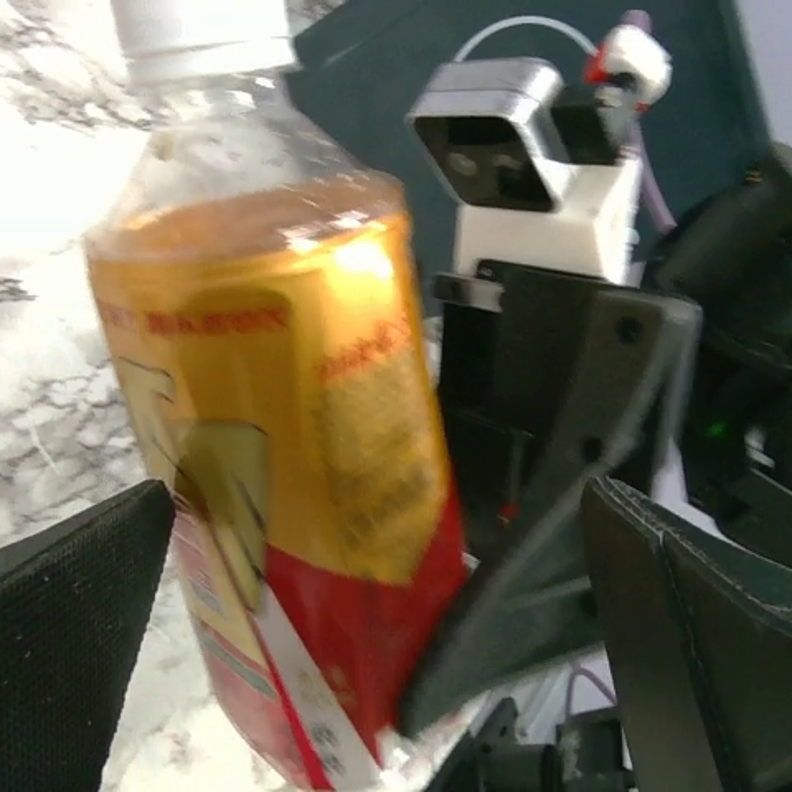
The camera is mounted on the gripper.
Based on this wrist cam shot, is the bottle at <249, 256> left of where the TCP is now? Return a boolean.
true
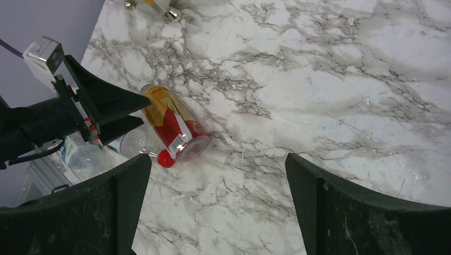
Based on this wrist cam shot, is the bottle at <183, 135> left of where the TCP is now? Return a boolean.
true
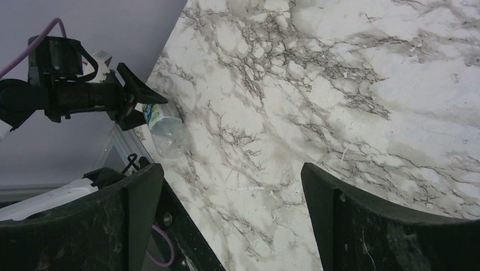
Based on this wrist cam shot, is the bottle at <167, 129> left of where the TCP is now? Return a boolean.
true
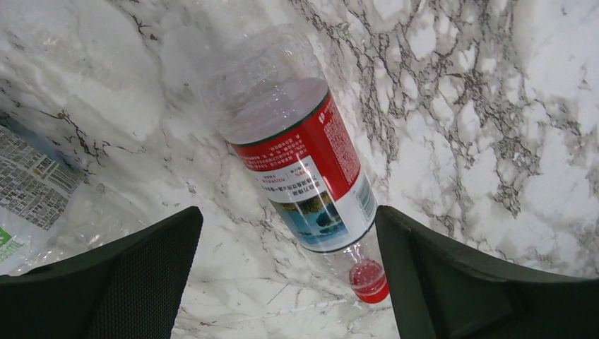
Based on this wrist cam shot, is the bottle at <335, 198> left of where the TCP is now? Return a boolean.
false
